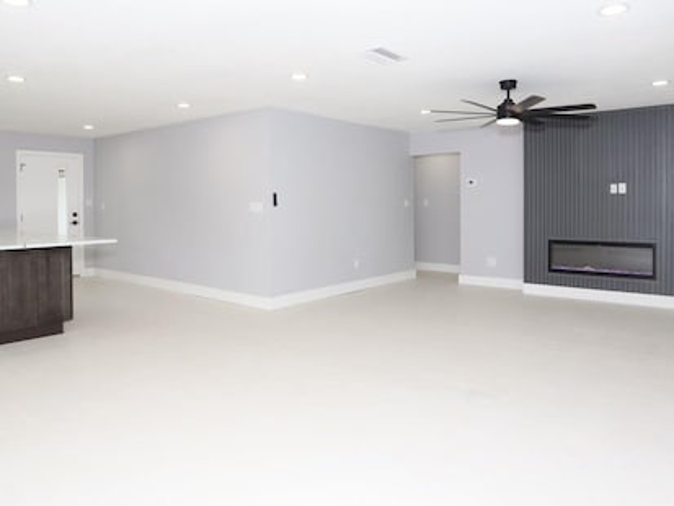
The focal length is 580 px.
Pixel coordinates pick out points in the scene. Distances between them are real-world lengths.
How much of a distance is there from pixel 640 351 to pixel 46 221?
8383 millimetres

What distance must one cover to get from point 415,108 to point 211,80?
251 centimetres

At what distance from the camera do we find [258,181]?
6746 millimetres

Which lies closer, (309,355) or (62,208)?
(309,355)

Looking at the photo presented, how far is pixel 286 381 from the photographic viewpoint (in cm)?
396

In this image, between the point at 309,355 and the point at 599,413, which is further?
the point at 309,355

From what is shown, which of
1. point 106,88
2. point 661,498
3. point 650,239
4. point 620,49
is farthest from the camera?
point 650,239

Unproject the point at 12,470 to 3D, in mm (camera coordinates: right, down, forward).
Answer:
(-1465, 983, 2643)

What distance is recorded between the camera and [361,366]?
14.1 ft

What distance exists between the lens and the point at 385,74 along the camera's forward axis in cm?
505

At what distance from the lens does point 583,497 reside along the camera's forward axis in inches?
93.3

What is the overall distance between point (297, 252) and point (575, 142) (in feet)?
12.1

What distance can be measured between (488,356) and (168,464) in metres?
2.71

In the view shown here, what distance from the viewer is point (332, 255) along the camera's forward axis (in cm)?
757

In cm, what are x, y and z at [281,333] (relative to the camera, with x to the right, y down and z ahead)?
(-51, 75, 541)

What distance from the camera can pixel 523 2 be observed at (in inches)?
132

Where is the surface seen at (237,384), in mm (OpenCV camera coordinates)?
(-661, 873, 3886)

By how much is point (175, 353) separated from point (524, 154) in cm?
526

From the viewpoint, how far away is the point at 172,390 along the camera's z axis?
3.75 m

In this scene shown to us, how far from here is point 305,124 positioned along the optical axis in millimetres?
7123

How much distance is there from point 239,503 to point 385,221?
6448 millimetres

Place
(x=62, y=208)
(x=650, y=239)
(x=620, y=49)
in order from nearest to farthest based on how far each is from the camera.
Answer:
(x=620, y=49) < (x=650, y=239) < (x=62, y=208)
